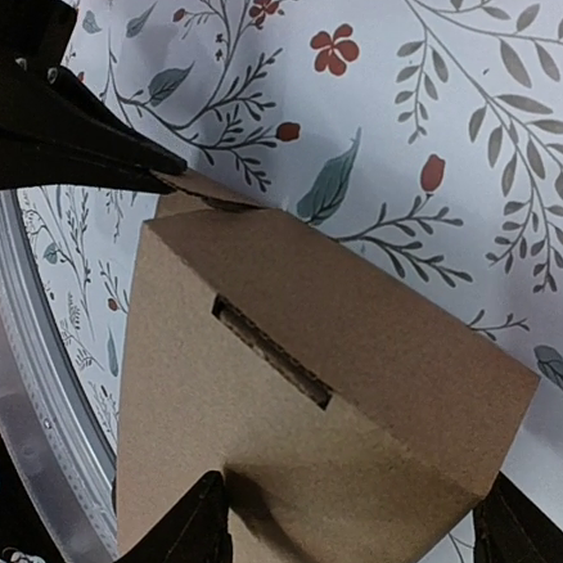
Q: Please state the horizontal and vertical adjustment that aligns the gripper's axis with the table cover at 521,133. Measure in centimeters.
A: Right: 4.1 cm, up: 7.6 cm
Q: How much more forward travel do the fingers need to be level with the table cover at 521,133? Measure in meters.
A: 0.037 m
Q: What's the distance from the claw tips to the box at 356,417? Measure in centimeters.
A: 3.8 cm
